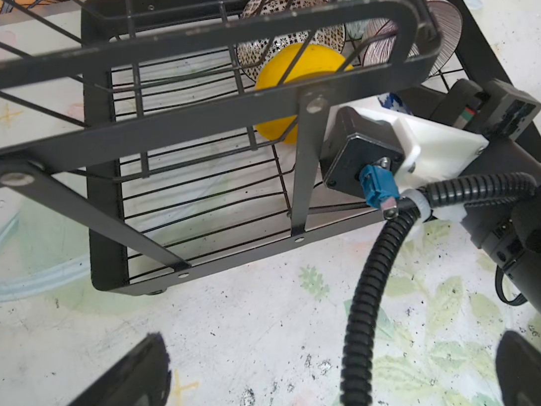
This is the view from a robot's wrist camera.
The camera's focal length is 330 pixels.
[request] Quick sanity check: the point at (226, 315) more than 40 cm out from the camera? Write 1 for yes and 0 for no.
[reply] 0
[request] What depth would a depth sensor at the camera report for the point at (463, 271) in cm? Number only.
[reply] 32.4
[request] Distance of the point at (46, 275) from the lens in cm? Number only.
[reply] 36.1
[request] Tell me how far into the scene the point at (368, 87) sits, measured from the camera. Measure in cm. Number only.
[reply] 11.7
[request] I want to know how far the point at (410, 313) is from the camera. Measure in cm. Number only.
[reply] 31.9
